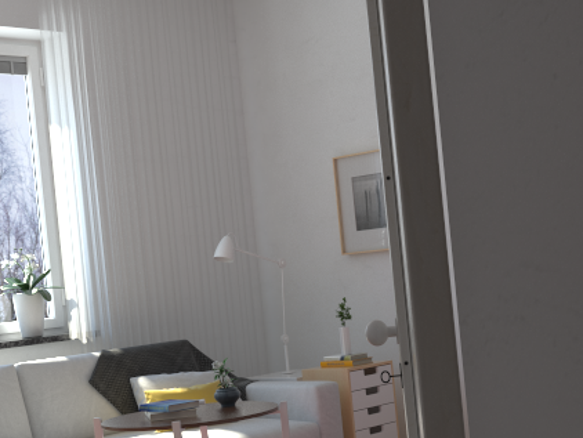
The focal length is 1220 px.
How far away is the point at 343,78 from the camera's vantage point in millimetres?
6581

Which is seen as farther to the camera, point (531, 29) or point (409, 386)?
point (409, 386)

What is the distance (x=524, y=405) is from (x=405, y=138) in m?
0.14

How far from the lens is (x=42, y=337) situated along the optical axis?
5.89 meters

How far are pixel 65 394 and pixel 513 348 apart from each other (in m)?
5.12

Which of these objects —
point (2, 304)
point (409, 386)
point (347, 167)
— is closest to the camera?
point (409, 386)

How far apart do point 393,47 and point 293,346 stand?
634 centimetres

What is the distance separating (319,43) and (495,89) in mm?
6177

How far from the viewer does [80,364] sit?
566 cm

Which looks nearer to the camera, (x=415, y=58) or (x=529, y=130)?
(x=529, y=130)

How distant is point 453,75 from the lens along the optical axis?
1.94ft

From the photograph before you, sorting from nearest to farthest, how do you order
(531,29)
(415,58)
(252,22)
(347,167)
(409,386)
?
(531,29), (415,58), (409,386), (347,167), (252,22)

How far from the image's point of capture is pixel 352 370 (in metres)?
6.26

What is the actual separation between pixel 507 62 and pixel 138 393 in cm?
528

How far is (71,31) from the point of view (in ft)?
20.2

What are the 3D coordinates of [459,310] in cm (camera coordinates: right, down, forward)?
(8, 4, 59)

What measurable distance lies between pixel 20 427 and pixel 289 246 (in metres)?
2.11

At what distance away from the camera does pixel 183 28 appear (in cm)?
670

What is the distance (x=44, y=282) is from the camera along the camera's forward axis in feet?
20.6

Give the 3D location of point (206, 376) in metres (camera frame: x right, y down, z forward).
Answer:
(-0.41, 0.76, 5.87)

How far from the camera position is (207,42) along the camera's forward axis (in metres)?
6.85

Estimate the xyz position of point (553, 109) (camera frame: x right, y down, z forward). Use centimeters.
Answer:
(12, -5, 55)

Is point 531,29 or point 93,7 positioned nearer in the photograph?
point 531,29
